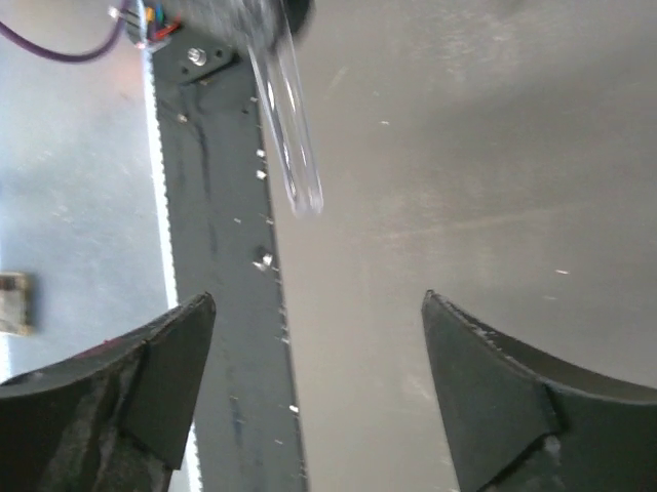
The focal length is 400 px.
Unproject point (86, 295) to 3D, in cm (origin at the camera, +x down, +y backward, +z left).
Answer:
(5.1, -43.8, 26.5)

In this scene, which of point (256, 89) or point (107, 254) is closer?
point (256, 89)

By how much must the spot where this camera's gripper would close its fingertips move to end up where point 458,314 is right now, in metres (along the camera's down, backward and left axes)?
(-0.001, 0.030, -0.042)

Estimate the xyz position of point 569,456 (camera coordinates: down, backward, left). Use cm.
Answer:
(3.3, -6.2, -3.8)

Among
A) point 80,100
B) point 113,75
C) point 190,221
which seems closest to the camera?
point 190,221

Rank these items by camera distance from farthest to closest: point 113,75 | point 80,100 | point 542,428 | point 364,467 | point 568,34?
point 80,100 → point 113,75 → point 364,467 → point 568,34 → point 542,428

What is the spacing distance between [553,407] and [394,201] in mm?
209

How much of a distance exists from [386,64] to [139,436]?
0.255 meters

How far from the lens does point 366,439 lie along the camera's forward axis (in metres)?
0.282

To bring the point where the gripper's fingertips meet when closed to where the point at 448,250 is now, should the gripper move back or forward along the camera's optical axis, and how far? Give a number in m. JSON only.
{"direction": "forward", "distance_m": 0.101}

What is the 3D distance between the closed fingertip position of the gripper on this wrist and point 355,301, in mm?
137

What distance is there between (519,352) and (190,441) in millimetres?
358

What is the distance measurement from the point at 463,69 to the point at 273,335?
0.230 meters

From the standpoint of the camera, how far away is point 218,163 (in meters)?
0.340

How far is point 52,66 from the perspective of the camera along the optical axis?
0.467 metres

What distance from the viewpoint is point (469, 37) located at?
0.239m

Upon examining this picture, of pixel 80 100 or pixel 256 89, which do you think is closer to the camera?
pixel 256 89

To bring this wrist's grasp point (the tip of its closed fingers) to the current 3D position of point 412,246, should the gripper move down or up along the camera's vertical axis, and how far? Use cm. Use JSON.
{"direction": "up", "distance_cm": 2.2}

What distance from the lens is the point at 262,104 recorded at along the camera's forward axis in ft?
1.041

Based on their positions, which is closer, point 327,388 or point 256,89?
point 327,388

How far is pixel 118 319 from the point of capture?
0.411 meters

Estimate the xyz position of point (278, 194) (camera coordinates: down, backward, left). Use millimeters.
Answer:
(-43, -313, 39)

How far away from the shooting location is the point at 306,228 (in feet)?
0.989

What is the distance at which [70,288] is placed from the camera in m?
0.453

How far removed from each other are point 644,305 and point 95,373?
0.240 meters

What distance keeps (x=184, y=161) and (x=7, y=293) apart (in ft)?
1.115

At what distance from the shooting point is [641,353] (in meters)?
0.203
